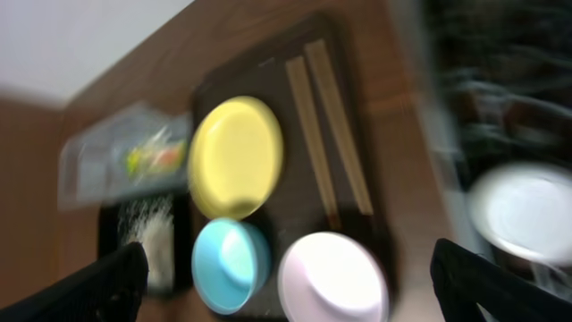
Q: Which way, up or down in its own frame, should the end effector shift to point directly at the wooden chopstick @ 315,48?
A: Shift up.
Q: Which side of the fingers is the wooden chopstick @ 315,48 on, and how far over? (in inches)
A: 1.6 in to the right, roughly.
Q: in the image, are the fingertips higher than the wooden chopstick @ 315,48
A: No.
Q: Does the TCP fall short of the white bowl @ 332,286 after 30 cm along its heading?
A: No.
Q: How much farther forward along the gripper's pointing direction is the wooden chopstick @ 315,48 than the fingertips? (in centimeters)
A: Roughly 34.7 cm ahead of the tips.
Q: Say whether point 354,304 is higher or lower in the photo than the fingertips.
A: In the photo, point 354,304 appears lower than the fingertips.
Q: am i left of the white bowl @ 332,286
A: Yes.
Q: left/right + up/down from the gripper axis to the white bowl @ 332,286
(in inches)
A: You'd move 2.2 in to the right and 8.1 in down.
